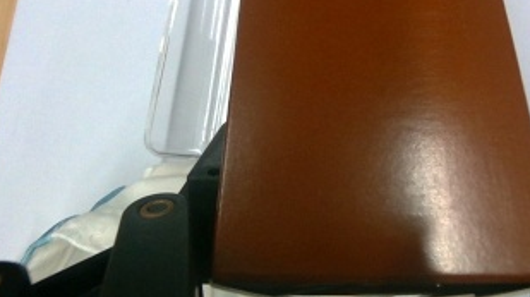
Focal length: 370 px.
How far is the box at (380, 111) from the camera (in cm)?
7.6
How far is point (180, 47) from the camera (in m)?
0.29
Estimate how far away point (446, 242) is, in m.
0.07
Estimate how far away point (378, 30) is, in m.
0.08
